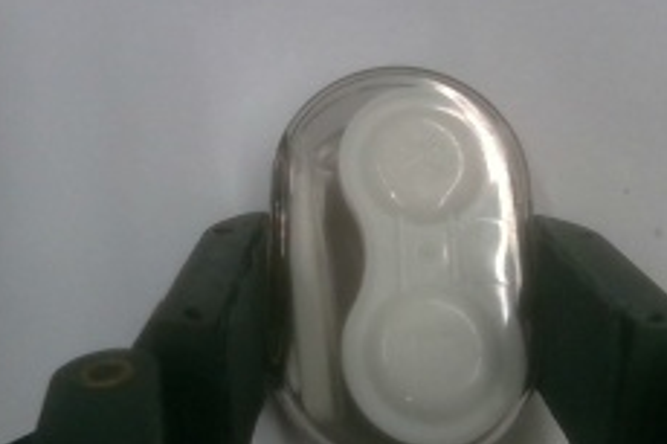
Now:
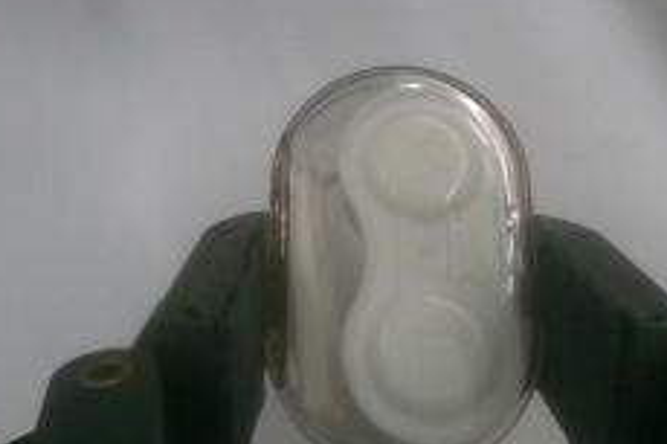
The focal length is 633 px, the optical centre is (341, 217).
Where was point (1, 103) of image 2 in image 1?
[61, 18]
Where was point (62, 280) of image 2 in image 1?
[138, 281]
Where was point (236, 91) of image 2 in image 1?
[381, 23]
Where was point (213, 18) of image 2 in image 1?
out of view
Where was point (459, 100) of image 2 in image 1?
moved
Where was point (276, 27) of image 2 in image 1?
out of view
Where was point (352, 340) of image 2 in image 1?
moved
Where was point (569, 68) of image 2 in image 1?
out of view
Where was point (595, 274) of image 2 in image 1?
on the gripper
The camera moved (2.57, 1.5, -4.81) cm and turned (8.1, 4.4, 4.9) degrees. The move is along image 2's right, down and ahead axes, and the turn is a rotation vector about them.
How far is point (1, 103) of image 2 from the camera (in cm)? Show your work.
Same point in image 1: (61, 18)
Lens distortion: small
Without the rotation = (61, 18) rotated by (-8.1, -4.4, -4.9) degrees = (-2, 134)
Parallax in y = 134 - 103 = 31 px
Pixels from centre = 134 - 217 = -83 px
Depth = (focal length * move down - pixels from centre * move ahead) / parallax = (633 * 1.5 - (-83) * (-4.81)) / 31 = (949.5 - 399.23) / 31 = 550.27 / 31 = 17.8 cm
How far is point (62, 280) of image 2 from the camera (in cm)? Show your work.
Same point in image 1: (138, 281)
Lens distortion: small
Without the rotation = (138, 281) rotated by (-8.1, -4.4, -4.9) degrees = (87, 397)
Parallax in y = 397 - 280 = 117 px
Pixels from centre = 397 - 217 = 180 px
Depth = (focal length * move down - pixels from centre * move ahead) / parallax = (633 * 1.5 - 180 * (-4.81)) / 117 = (949.5 - (-865.8)) / 117 = 1815.3 / 117 = 15.5 cm
